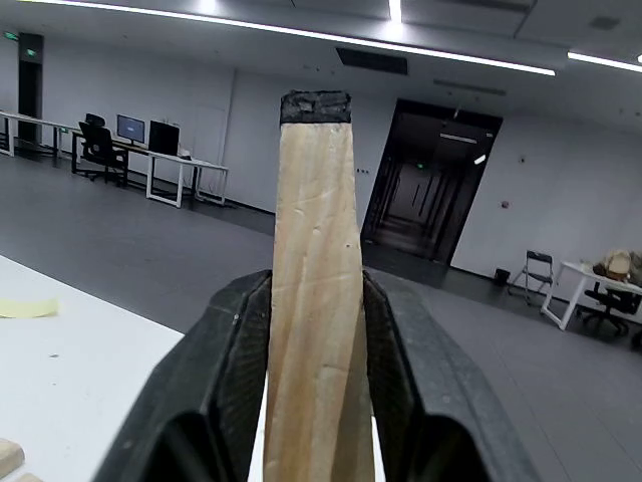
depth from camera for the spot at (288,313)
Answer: 9.2 centimetres
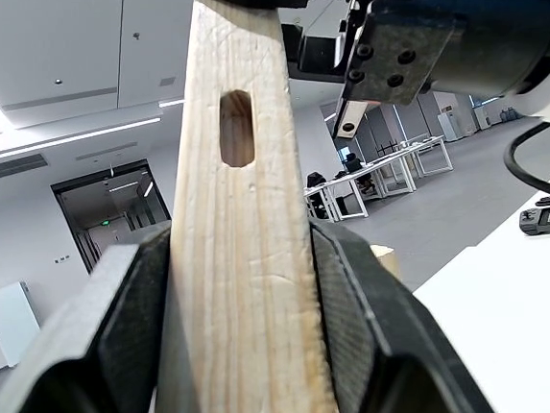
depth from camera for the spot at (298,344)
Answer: 6.8 centimetres
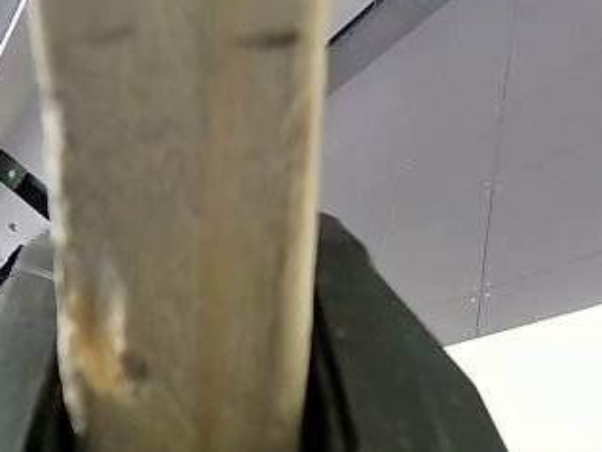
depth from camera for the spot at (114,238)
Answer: 5.2 centimetres
